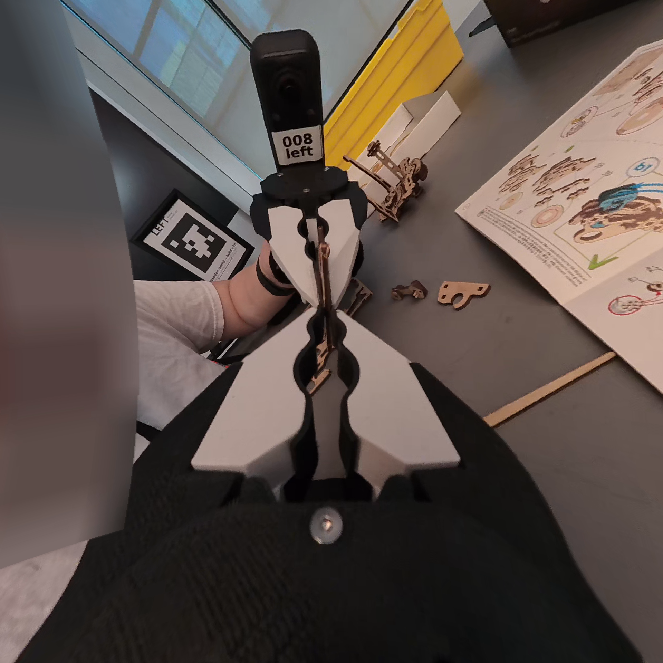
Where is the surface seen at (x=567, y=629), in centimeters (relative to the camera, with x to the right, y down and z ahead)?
(3.3, 4.2, 3.9)

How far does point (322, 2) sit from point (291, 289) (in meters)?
2.950

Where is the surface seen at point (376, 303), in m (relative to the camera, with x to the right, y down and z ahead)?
(0.044, -0.028, 0.275)

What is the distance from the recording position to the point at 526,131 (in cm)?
23.5

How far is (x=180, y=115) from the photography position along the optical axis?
2.347 m

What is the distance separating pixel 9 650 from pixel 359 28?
3.261 metres

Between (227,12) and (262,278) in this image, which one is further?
(227,12)

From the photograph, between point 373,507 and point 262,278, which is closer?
point 373,507

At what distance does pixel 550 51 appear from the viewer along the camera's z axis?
269mm

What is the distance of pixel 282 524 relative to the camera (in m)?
0.050

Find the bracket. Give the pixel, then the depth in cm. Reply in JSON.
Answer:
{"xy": [462, 291], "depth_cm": 19.1}

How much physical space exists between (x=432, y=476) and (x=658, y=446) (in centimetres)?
9.1

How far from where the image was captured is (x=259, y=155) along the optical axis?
8.583ft

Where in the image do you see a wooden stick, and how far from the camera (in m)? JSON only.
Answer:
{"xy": [549, 387], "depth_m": 0.122}

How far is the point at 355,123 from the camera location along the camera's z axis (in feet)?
1.629

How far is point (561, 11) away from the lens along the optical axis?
25.9 centimetres

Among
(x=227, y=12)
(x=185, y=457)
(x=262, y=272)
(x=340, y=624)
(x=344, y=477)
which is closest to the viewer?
(x=340, y=624)

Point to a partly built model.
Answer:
(398, 186)

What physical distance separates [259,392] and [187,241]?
100.7 cm

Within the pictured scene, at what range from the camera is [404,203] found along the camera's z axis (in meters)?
0.317
